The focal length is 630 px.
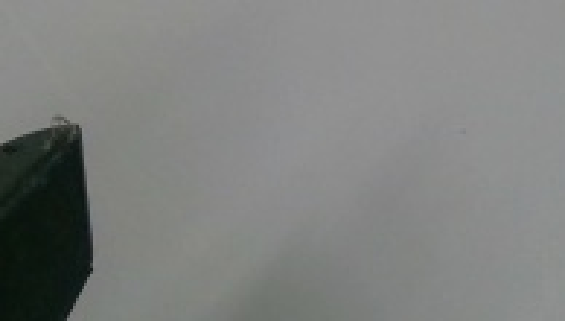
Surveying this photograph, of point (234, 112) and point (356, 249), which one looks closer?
point (356, 249)

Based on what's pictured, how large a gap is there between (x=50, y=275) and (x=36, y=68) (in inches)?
4.73

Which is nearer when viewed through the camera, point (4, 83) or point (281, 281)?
point (281, 281)

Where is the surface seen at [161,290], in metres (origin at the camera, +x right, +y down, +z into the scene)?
(-0.028, 0.030, 0.152)

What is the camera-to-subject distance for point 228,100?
180 millimetres

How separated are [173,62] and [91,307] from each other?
0.07m

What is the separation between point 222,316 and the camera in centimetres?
14.8

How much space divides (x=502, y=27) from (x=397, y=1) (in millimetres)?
33

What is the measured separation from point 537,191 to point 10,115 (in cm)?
14.5

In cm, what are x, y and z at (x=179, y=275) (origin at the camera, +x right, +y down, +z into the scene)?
(-2.5, 2.7, 15.3)

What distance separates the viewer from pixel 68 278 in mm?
88

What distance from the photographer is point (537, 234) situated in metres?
0.16

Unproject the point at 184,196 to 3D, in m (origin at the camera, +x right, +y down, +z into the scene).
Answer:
(-0.025, 0.009, 0.164)

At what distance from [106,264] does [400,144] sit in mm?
82

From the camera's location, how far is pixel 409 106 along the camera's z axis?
0.582ft

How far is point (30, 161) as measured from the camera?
82 mm

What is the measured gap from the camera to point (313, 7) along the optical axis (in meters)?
0.20

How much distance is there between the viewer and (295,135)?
0.568 feet

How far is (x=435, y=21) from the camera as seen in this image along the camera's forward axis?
19.4cm

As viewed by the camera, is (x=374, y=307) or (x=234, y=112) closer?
(x=374, y=307)
